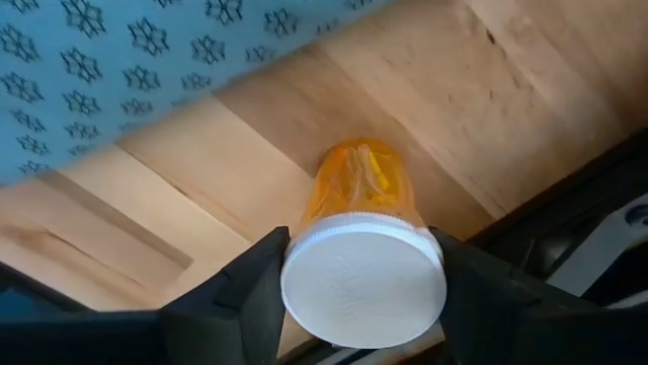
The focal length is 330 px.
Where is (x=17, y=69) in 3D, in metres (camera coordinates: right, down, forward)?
(-0.092, -0.034, 0.096)

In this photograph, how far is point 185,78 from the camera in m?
0.10

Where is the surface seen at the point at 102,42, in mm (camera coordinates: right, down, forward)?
(-63, -40, 90)

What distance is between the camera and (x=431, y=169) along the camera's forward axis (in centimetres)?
14.1

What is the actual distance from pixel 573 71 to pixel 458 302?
9.4 centimetres

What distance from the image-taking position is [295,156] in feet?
0.47

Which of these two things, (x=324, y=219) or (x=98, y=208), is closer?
(x=324, y=219)

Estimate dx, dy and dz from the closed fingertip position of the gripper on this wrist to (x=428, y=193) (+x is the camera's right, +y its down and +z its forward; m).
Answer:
(0.034, -0.015, 0.038)

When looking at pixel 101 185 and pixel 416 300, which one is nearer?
pixel 416 300

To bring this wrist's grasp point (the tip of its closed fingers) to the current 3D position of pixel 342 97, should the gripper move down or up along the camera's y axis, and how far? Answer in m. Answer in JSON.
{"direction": "up", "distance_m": 0.052}

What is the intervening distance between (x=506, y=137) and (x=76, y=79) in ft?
0.49

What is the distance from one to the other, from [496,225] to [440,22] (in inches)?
3.61

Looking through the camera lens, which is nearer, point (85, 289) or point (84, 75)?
point (84, 75)

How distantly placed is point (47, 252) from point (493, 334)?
0.24 m

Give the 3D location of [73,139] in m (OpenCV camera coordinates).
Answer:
(-0.092, -0.016, 0.117)

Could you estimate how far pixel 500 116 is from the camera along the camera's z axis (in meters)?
0.12

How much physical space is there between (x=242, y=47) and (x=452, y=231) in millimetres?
121

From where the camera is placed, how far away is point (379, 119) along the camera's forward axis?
131 millimetres

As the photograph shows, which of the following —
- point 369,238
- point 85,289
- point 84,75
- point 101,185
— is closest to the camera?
point 369,238

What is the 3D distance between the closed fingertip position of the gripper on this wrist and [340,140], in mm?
47

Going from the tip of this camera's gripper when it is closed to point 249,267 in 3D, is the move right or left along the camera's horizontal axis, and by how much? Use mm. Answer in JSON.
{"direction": "left", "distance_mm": 29}

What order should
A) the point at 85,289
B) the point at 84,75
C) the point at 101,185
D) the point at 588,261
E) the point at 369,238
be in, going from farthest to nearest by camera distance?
the point at 85,289 → the point at 101,185 → the point at 588,261 → the point at 84,75 → the point at 369,238

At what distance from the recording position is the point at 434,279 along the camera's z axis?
8.0cm

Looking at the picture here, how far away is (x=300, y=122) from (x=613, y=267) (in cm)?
14.3

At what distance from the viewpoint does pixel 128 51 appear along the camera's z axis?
0.09m

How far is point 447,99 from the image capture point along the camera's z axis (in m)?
0.12

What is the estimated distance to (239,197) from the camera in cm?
15.9
